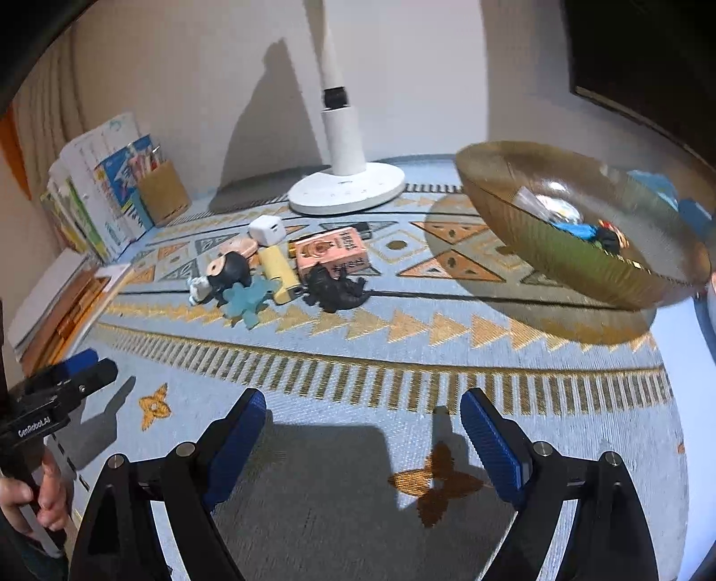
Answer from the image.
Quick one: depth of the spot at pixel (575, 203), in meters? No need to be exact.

0.24 m

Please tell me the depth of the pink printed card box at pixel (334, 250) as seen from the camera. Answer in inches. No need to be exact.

9 in

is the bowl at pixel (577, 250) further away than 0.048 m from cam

yes

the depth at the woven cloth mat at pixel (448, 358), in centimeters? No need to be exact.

16 cm

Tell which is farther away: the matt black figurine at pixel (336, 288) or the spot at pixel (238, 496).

the matt black figurine at pixel (336, 288)

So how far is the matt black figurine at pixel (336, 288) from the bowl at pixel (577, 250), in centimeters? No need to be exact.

16 cm

